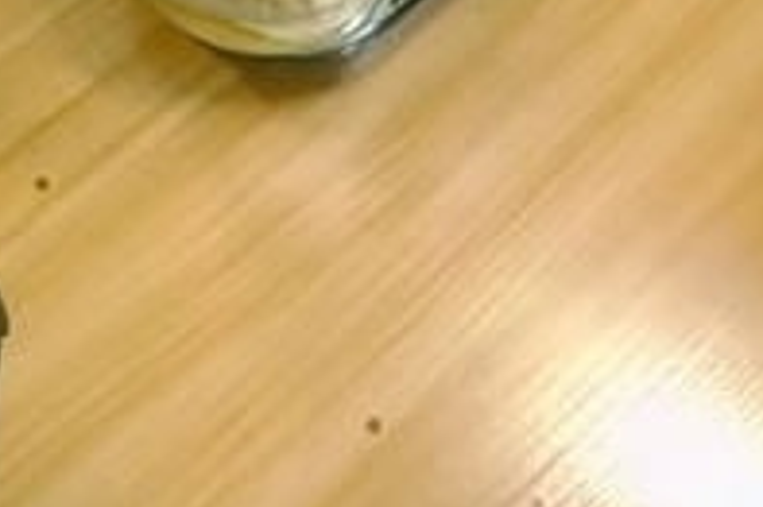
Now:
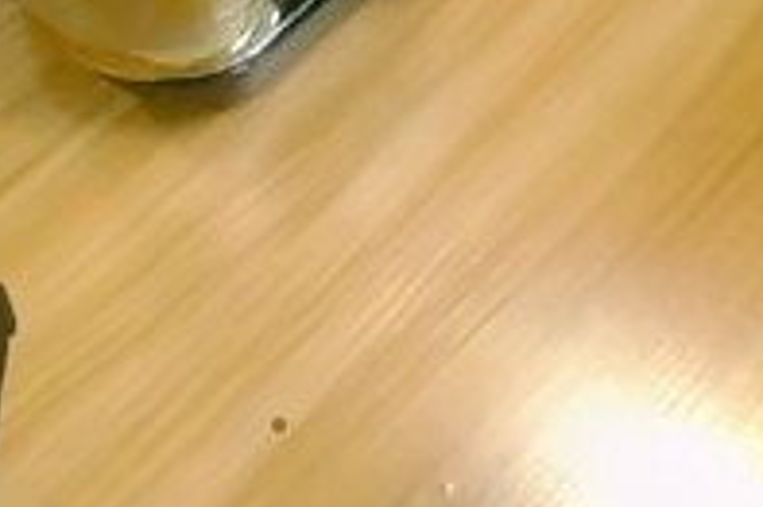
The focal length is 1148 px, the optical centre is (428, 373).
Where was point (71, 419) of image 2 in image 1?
[160, 409]
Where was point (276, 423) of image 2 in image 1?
[372, 424]
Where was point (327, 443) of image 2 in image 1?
[424, 447]
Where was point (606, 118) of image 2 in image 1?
[727, 113]
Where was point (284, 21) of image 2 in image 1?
out of view
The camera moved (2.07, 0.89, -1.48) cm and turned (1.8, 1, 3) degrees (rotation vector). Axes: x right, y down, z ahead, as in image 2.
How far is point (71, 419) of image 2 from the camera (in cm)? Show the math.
Same point in image 1: (160, 409)
Lens distortion: small
Without the rotation = (160, 409) rotated by (-1.8, -1, -3) degrees = (142, 460)
Disparity in x = 142 − 71 = 71 px
Pixels from centre = 142 − 428 = -286 px
Depth = (focal length × move right − pixels from centre × move ahead) ÷ disparity = (1148 × 2.07 − (-286) × (-1.48)) ÷ 71 = (2376.36 − 423.28) ÷ 71 = 1953.08 ÷ 71 = 27.5 cm
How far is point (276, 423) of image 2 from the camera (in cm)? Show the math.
Same point in image 1: (372, 424)
Lens distortion: small
Without the rotation = (372, 424) rotated by (-1.8, -1, -3) degrees = (355, 464)
Disparity in x = 355 − 276 = 79 px
Pixels from centre = 355 − 428 = -73 px
Depth = (focal length × move right − pixels from centre × move ahead) ÷ disparity = (1148 × 2.07 − (-73) × (-1.48)) ÷ 79 = (2376.36 − 108.04) ÷ 79 = 2268.32 ÷ 79 = 28.7 cm
